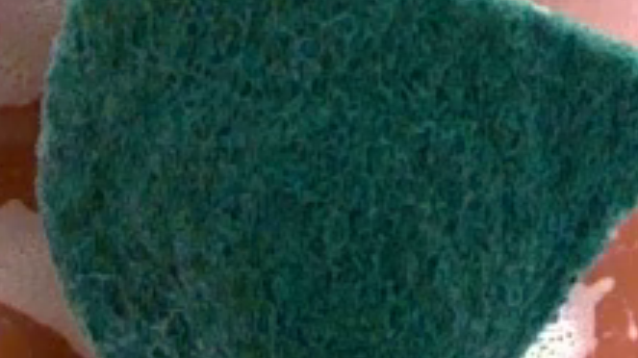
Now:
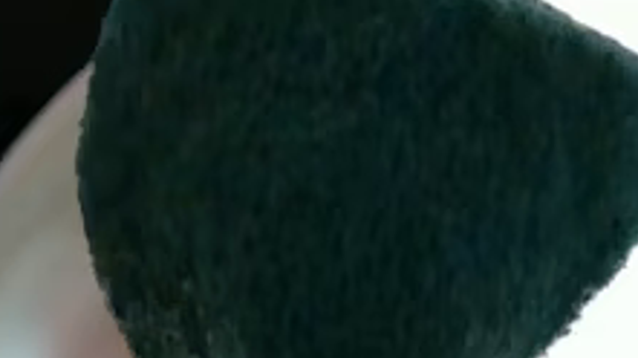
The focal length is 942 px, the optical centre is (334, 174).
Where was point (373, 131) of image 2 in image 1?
moved
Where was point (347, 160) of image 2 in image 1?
moved
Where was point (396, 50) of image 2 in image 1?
moved
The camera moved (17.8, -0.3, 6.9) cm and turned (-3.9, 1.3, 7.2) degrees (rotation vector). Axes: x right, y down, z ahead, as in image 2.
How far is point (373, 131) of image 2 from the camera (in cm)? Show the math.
Match in image 1: it moved, so can't triangulate
Depth by eye ≈ 8.9 cm
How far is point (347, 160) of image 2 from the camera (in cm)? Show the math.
Match in image 1: it moved, so can't triangulate
Depth by eye ≈ 8.9 cm
